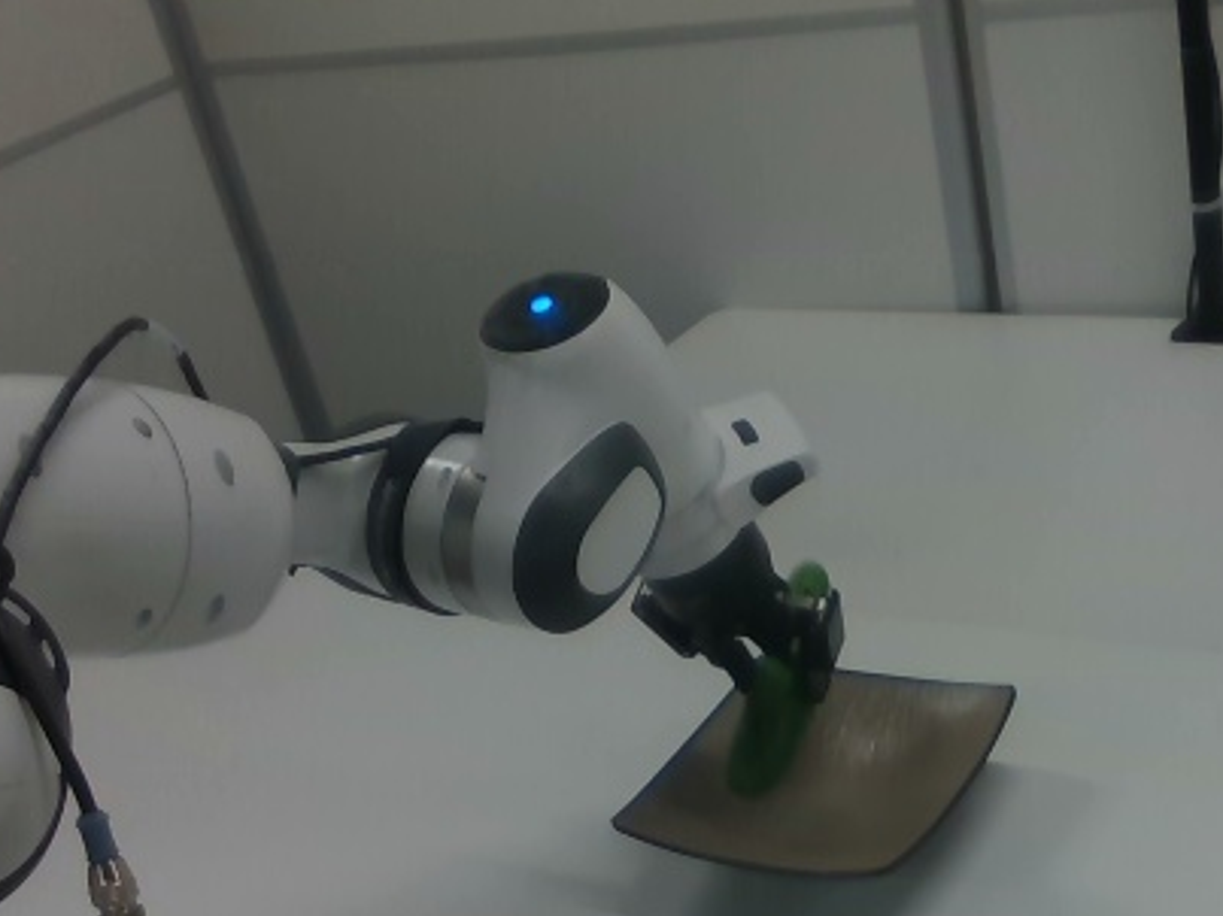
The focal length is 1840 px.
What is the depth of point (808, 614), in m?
1.104
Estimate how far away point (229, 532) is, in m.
0.718
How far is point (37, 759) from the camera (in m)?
0.597
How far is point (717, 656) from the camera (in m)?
1.173
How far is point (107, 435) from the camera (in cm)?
68.3
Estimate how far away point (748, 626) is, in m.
1.113
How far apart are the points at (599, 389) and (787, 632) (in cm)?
26.1
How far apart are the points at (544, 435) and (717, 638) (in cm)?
26.7
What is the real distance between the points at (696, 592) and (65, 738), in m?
0.488
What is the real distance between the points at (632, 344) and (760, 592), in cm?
20.3
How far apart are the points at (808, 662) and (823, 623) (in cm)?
5.9
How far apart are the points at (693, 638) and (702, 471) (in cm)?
20.0
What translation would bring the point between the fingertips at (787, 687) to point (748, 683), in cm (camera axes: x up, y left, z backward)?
0.2, 2.6, -0.3
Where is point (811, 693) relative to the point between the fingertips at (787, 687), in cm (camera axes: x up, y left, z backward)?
-0.4, -1.6, 2.9
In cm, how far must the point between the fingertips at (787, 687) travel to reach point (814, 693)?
3.4
